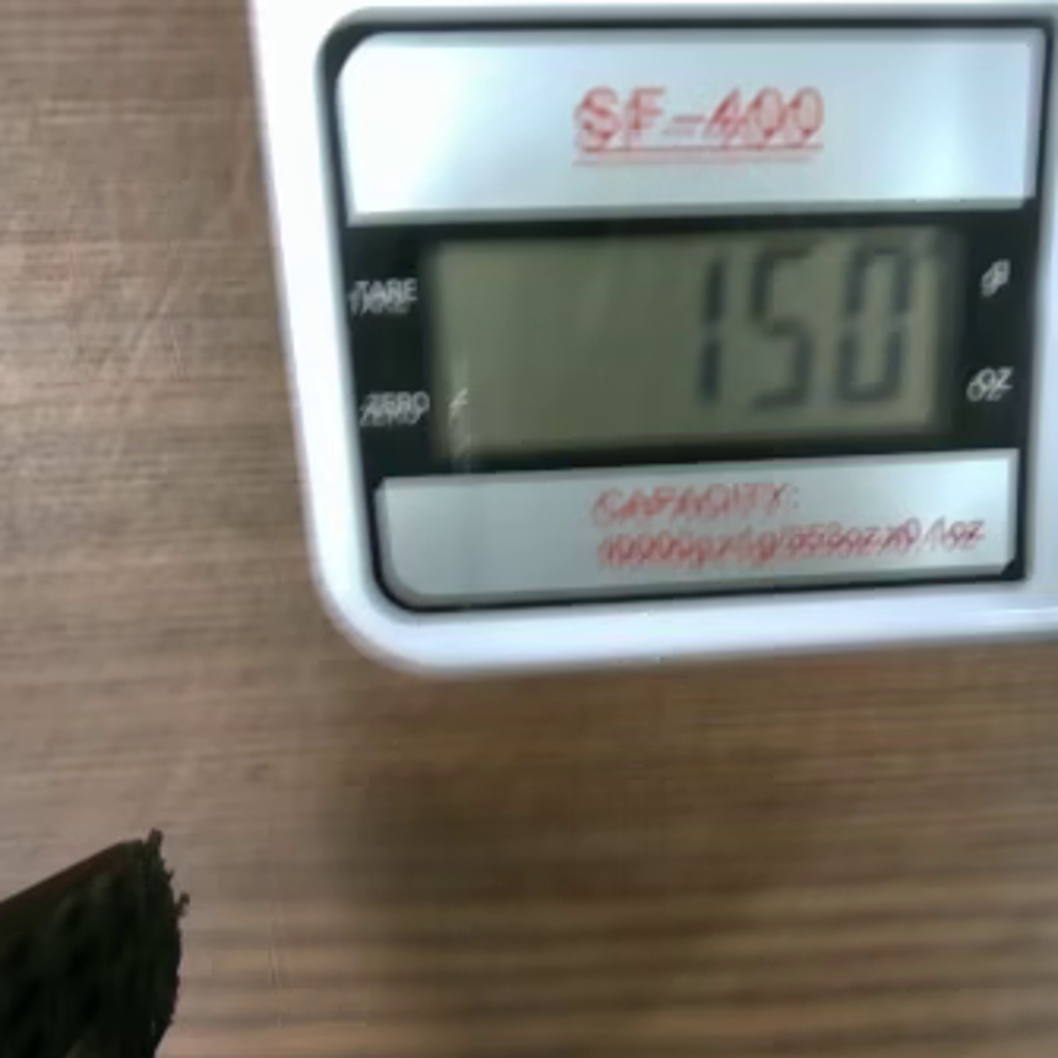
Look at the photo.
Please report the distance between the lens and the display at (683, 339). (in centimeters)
Roughly 10.0 cm.
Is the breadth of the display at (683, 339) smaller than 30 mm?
Yes.
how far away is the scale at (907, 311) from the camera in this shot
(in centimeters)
Roughly 10.1 cm.
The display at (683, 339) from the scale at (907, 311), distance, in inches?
Roughly 0.9 in.
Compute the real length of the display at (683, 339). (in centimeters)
Roughly 5.1 cm.
